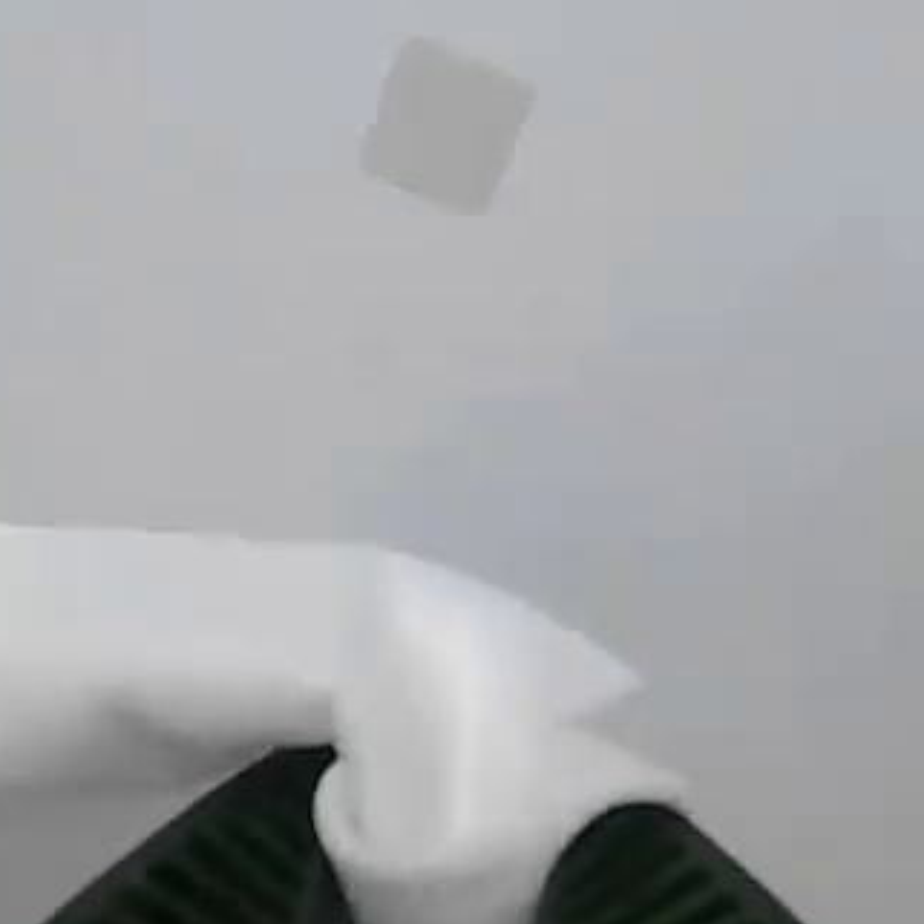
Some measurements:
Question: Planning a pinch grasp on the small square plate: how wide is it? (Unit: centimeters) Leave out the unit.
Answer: 6.0

